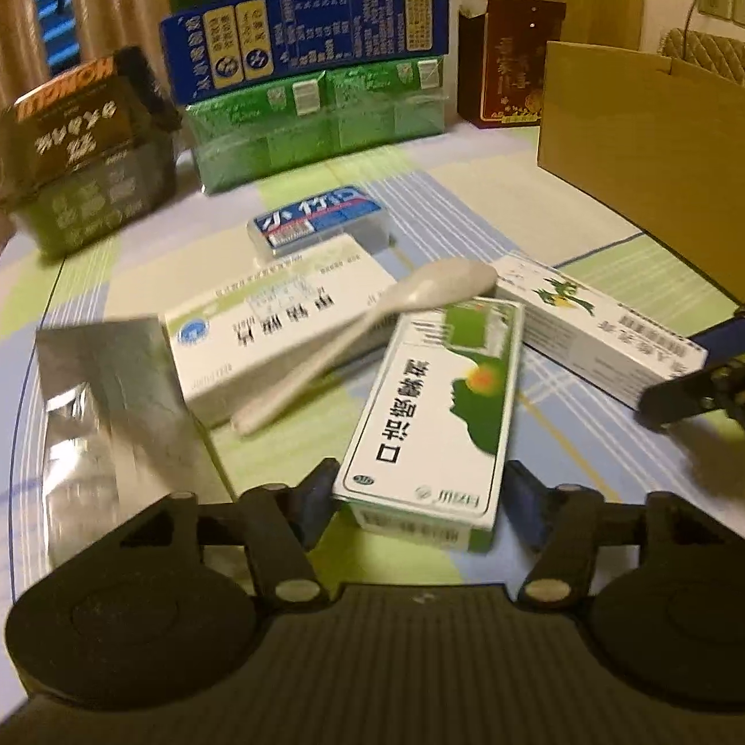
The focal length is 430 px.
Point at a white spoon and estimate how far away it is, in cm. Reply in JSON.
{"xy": [439, 283], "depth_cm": 19.6}
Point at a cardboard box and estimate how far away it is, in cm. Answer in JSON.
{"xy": [420, 474], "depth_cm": 13.4}
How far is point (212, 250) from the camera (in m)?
0.285
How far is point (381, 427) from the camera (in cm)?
14.6
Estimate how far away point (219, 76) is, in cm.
27.6
